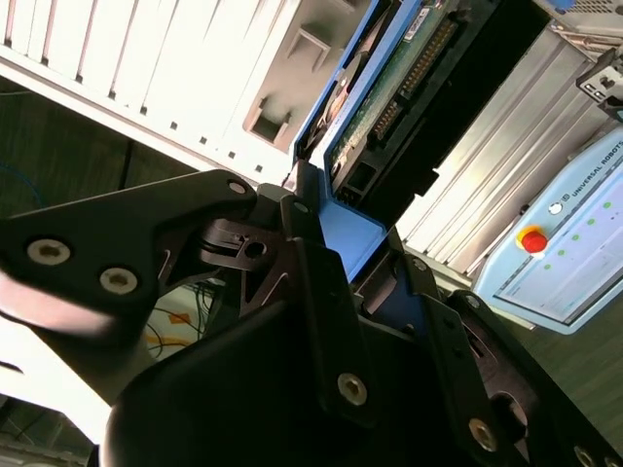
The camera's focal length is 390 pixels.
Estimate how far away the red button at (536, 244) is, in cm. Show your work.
Physical size: about 3.1 cm
Endpoints: (526, 234), (543, 250)
Size in the image = sqrt((543 - 526)^2 + (250 - 234)^2) = 23 px
Distance = focal length * physical size / size in the image = 390 * 3.1 / 23 = 52.6 cm
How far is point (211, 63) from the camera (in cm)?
44.9
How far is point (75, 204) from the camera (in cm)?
7.7
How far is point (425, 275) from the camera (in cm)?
12.4
